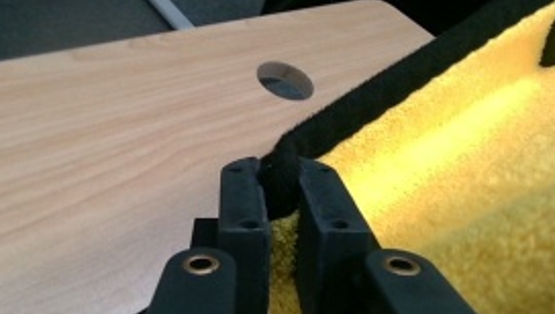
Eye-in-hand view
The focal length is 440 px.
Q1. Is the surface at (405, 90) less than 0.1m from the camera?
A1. No.

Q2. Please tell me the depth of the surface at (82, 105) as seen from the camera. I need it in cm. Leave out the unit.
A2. 27.4

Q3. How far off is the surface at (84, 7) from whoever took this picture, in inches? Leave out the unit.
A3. 56.3

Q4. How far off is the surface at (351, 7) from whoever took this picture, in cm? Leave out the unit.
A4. 51.8

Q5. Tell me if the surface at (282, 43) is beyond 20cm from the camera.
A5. Yes.

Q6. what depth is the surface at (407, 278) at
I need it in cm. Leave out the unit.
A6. 6.8

